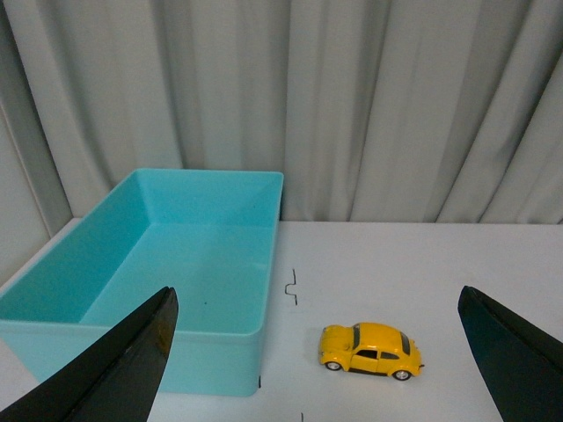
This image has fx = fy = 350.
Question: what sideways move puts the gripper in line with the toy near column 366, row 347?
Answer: It comes to 77 millimetres to the right.

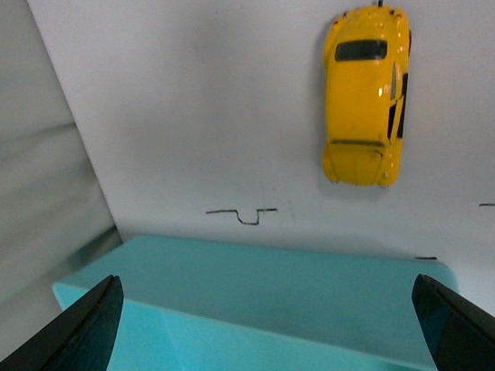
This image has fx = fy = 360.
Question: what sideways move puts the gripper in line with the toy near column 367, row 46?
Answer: It comes to 63 millimetres to the right.

